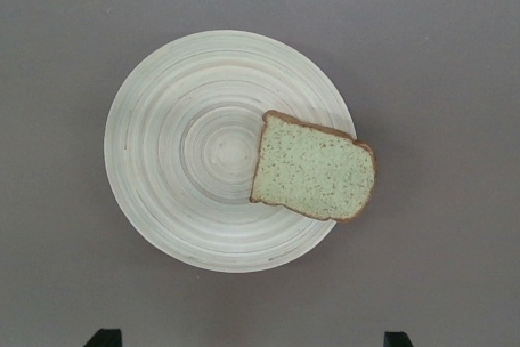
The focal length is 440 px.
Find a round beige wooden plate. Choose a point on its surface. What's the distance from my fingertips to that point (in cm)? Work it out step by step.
Where the fingertips would meet: pixel (255, 340), depth ≈ 16.4 cm
Round beige wooden plate: pixel (184, 121), depth ≈ 53.6 cm
Ahead = object depth − fingertip depth = 53.6 − 16.4 = 37.2 cm
Right of the fingertips ≈ -10.9 cm
Down from the fingertips ≈ -12.4 cm
Distance = √(ahead² + right² + down²) = √(37.2² + (-10.9)² + (-12.4)²) = 40.7 cm
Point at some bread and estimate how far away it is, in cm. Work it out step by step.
Pixel: (314, 170)
Opposite edges: (259, 155), (373, 186)
Size in the image = √((373 − 259)² + (186 − 155)²) = 118 px
True size ≈ 14.0 cm
Depth = focal length × true size ÷ size in the image = 440 × 14.0 ÷ 118 = 52.2 cm
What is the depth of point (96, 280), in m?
0.624
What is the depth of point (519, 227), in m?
0.600
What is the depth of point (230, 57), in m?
0.500
